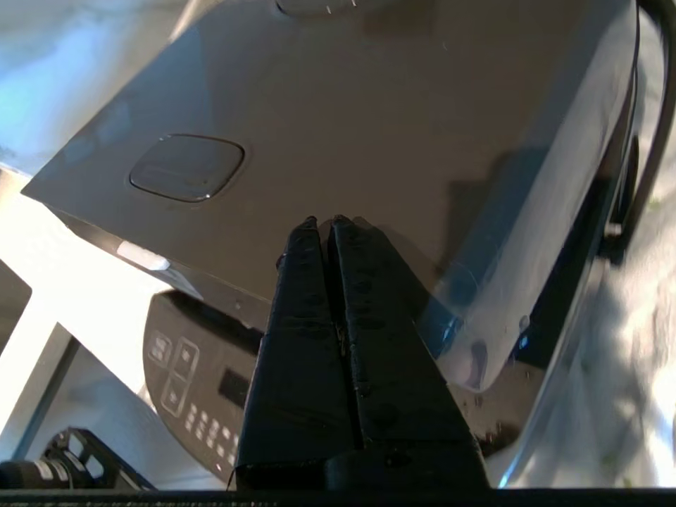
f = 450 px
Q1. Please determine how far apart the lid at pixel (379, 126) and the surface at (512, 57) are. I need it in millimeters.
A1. roughly 54 millimeters

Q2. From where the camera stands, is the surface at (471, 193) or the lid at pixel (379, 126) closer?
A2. Closer: the surface at (471, 193)

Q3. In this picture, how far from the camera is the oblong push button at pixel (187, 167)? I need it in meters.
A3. The depth is 0.184 meters.

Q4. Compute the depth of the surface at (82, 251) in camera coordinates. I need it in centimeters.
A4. 69.3 centimeters, roughly.

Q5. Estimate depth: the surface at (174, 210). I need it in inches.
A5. The surface at (174, 210) sits about 6.8 inches away.

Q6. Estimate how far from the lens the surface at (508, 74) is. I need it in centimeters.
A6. 16.9 centimeters, roughly.

